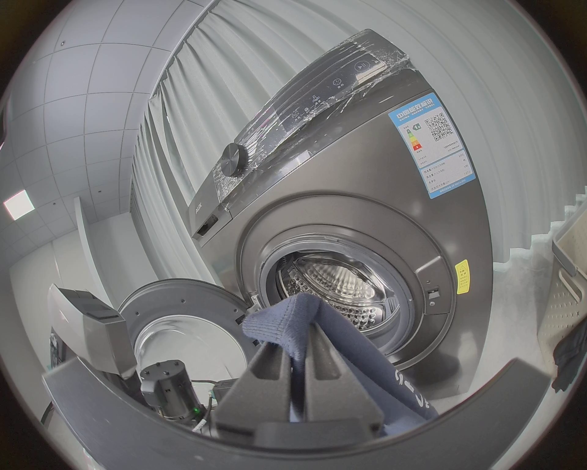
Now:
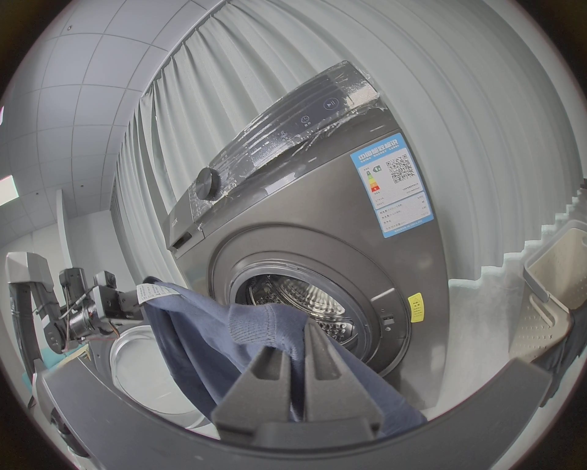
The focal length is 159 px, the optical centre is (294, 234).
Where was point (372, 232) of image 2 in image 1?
[417, 193]
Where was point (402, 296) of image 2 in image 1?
[449, 265]
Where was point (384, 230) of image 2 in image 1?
[429, 191]
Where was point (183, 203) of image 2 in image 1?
[207, 186]
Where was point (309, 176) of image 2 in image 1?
[347, 138]
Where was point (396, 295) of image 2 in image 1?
[443, 264]
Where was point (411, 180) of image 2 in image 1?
[450, 138]
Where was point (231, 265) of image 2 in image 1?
[262, 246]
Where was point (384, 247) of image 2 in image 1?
[430, 210]
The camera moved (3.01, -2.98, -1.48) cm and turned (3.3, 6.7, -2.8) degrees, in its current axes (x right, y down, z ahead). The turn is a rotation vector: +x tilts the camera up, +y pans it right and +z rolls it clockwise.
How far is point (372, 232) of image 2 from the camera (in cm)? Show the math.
Match in image 1: (417, 193)
Lens distortion: too large to triangulate
Depth by eye ≈ 19.3 cm
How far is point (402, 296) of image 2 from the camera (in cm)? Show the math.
Match in image 1: (449, 265)
Lens distortion: too large to triangulate
Depth by eye ≈ 19.7 cm
